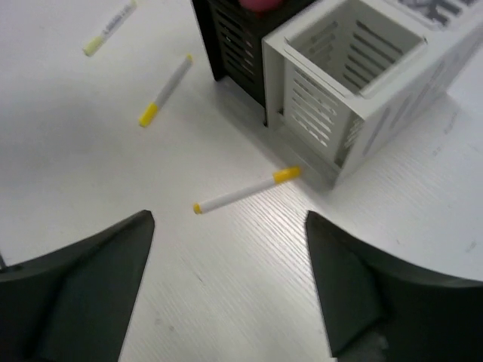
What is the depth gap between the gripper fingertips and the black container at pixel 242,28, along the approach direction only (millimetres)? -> approximately 205 millimetres
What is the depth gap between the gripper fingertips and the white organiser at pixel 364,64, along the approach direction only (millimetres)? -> approximately 189 millimetres
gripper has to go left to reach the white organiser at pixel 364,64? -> nope
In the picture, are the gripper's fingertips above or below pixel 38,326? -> above
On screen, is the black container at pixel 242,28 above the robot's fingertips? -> yep
